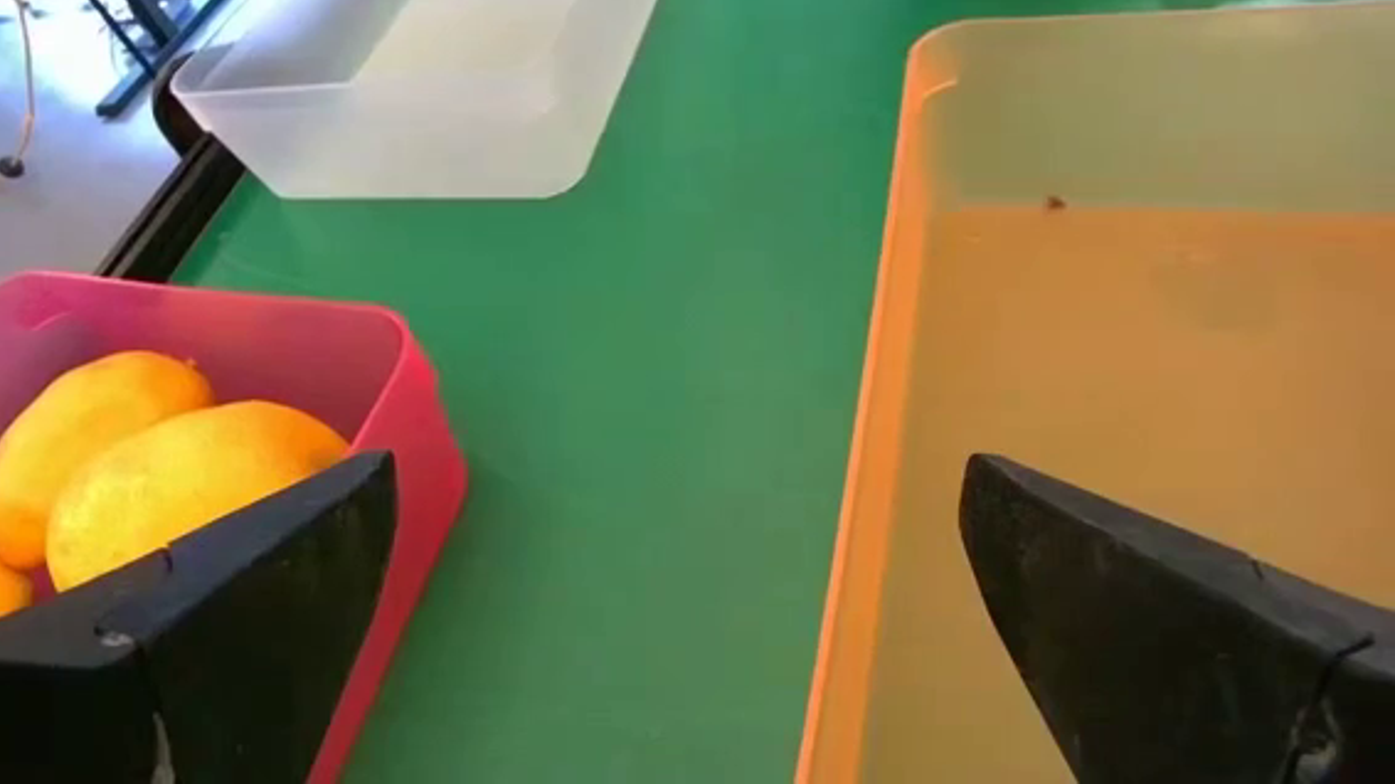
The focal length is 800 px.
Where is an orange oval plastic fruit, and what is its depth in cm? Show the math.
Location: (230, 452)
Edge pixels: (47, 539), (306, 414)
Size in pixels = √((306 − 47)² + (539 − 414)²) = 288 px
Real size ≈ 7.7 cm
Depth = focal length × real size ÷ size in pixels = 800 × 7.7 ÷ 288 = 21.4 cm
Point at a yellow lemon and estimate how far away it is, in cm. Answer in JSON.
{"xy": [126, 390], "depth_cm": 26.1}
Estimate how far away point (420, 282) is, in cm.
33.7
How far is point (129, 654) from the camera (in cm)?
5.7
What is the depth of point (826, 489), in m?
0.237
